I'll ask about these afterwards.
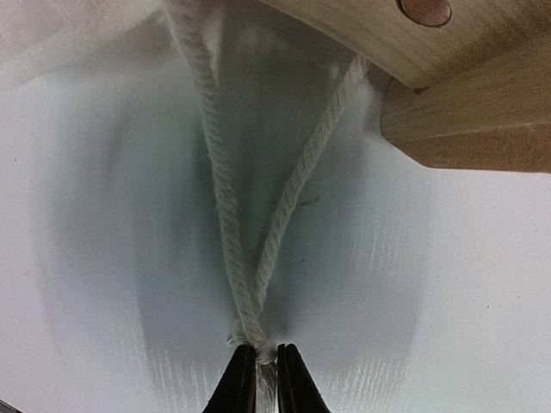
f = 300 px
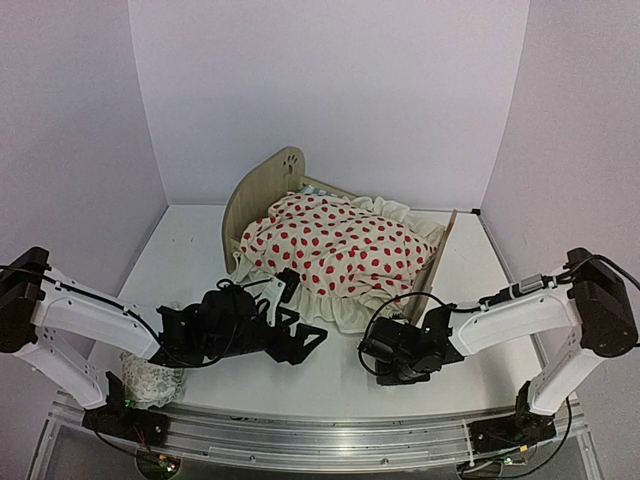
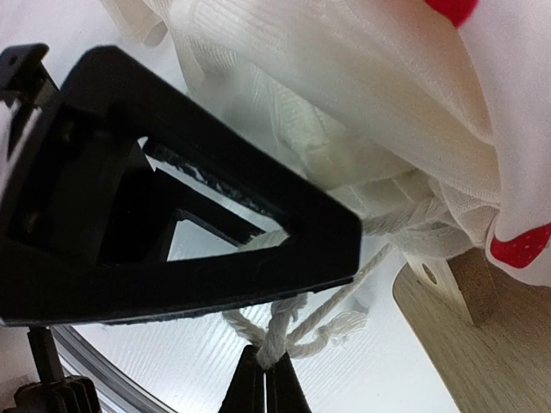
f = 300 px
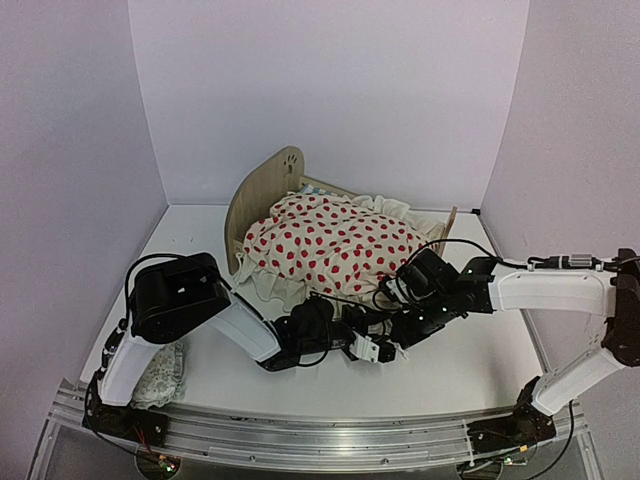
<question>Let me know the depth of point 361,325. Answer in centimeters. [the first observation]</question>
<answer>about 9.9 centimeters</answer>
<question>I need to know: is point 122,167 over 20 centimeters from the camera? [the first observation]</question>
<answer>no</answer>
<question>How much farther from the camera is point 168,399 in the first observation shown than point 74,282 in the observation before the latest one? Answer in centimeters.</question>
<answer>6.3 centimeters</answer>
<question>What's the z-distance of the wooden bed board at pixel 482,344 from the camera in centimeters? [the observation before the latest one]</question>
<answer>about 7.3 centimeters</answer>
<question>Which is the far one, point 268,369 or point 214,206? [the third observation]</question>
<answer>point 214,206</answer>
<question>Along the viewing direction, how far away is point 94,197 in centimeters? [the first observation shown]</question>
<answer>about 9.9 centimeters</answer>
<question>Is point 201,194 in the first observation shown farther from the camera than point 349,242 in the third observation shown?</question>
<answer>yes</answer>
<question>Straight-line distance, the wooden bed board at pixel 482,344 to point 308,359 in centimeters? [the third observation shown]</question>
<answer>about 11.5 centimeters</answer>
